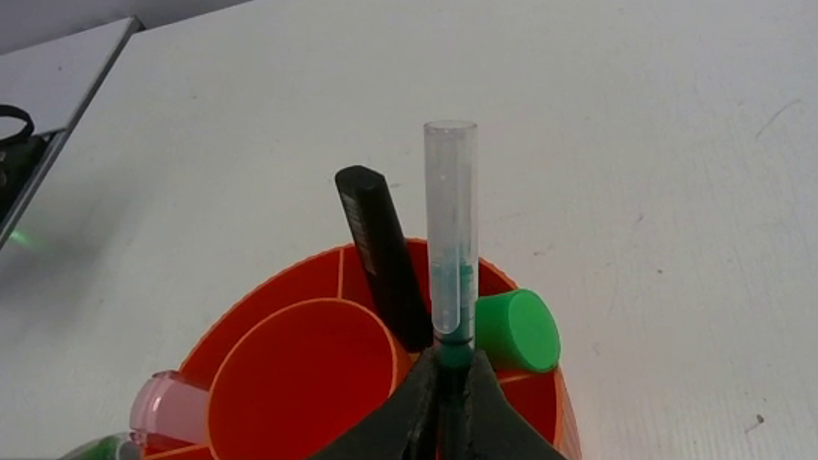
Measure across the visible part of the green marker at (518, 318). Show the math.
Physical size ≈ 2.4 cm
Opposite edges: (518, 289), (518, 370)
Apparent size = 370 - 289 = 81 px
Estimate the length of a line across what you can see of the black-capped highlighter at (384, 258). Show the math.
Physical size ≈ 1.7 cm
Opposite edges: (364, 265), (409, 251)
Apparent size = √((409 - 364)² + (265 - 251)²) = 47 px
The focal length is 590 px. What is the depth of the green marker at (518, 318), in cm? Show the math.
Depth = focal length × physical size / apparent size = 590 × 2.4 / 81 = 17.5 cm
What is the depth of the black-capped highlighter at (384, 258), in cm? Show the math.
Depth = focal length × physical size / apparent size = 590 × 1.7 / 47 = 21.3 cm
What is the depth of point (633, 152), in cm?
35.6
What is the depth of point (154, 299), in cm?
39.3
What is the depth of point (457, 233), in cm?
12.9
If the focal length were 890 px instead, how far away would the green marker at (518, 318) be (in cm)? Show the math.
Depth = focal length × physical size / apparent size = 890 × 2.4 / 81 = 26.4 cm
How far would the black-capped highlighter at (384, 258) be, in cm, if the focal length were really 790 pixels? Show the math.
Depth = focal length × physical size / apparent size = 790 × 1.7 / 47 = 28.6 cm
